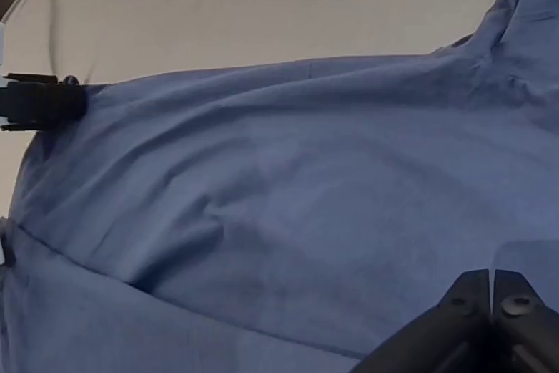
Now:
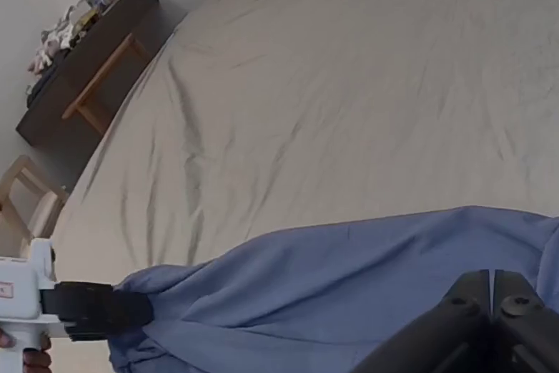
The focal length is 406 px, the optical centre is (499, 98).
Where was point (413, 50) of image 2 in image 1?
[295, 34]
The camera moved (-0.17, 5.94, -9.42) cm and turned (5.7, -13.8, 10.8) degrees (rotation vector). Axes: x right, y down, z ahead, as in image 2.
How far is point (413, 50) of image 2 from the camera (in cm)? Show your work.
Match in image 1: (295, 34)
Lens distortion: too large to triangulate
Depth by eye ≈ 45.2 cm
